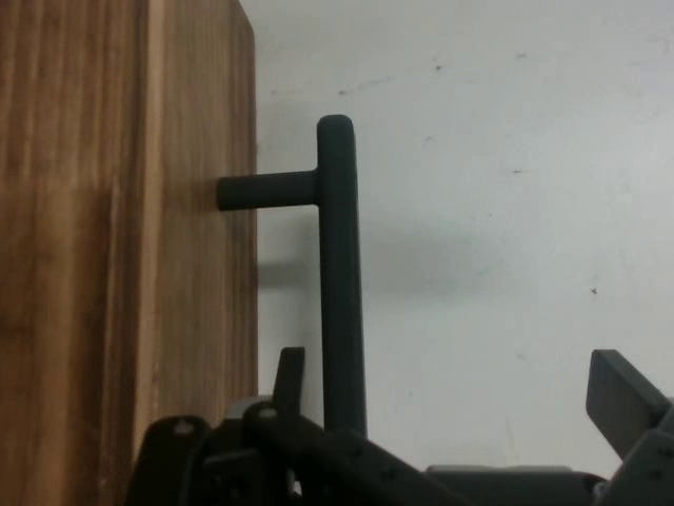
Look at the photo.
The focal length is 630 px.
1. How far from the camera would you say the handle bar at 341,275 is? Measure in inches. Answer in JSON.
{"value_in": 9.4}
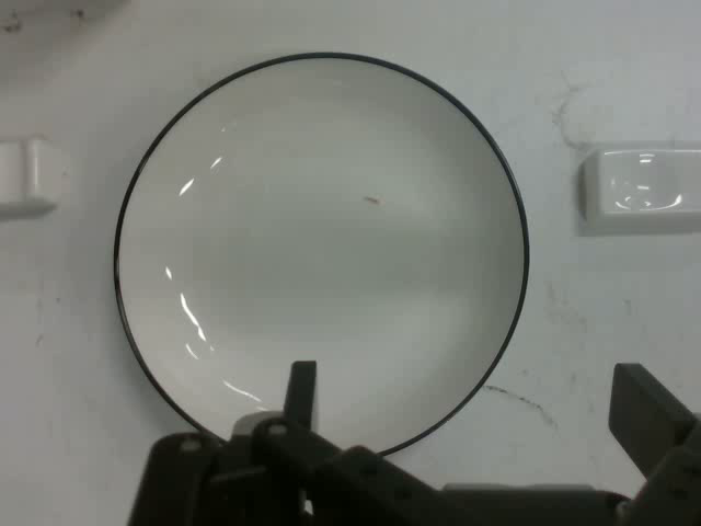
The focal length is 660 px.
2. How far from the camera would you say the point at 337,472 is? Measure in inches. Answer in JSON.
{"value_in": 4.2}
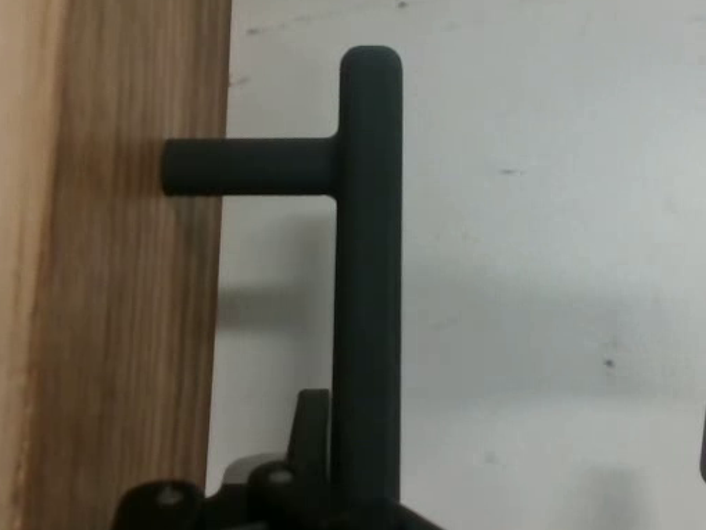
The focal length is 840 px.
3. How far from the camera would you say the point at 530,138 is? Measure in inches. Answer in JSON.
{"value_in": 10.2}
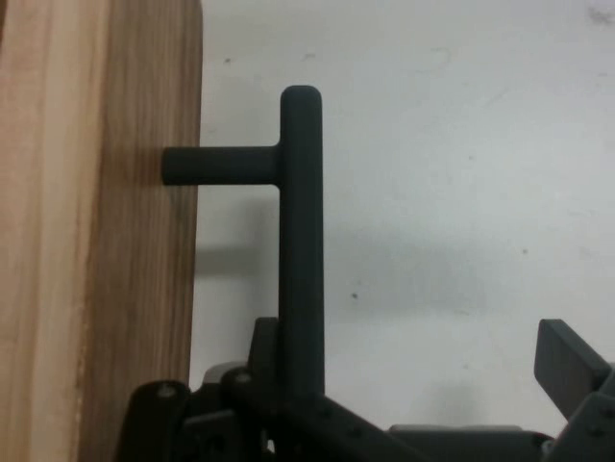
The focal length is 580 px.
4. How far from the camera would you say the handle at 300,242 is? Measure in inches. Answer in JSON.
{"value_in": 6.4}
